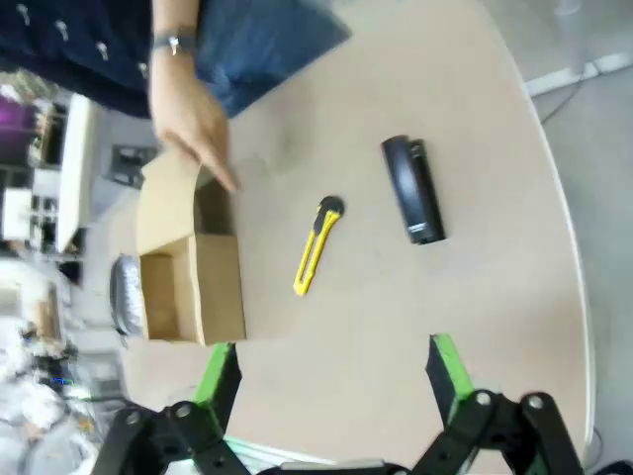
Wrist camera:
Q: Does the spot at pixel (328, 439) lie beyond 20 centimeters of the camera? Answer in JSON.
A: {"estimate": true}
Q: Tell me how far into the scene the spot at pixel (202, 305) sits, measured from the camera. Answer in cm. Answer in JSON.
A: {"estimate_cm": 52.6}
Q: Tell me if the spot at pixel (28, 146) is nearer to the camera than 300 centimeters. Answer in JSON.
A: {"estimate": false}
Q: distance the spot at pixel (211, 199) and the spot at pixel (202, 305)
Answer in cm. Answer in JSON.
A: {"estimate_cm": 22.5}
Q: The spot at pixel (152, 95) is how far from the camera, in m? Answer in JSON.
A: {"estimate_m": 0.402}
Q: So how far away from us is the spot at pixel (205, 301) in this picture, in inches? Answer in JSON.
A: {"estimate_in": 20.9}
